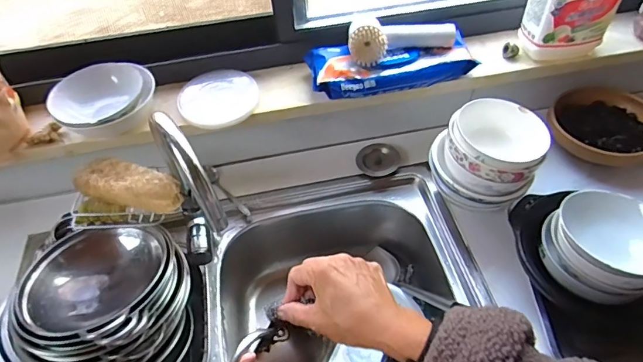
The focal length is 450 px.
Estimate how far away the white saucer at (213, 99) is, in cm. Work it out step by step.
Endpoints: (176, 99), (259, 99)
Real span ≈ 15.4 cm
Apparent span = 259 - 176 = 83 px
Depth = focal length × real span / apparent span = 450 × 15.4 / 83 = 83.5 cm
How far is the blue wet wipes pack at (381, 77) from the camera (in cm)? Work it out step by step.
Endpoints: (312, 83), (478, 61)
Real span ≈ 31.4 cm
Apparent span = √((478 - 312)² + (83 - 61)²) = 167 px
Depth = focal length × real span / apparent span = 450 × 31.4 / 167 = 84.6 cm
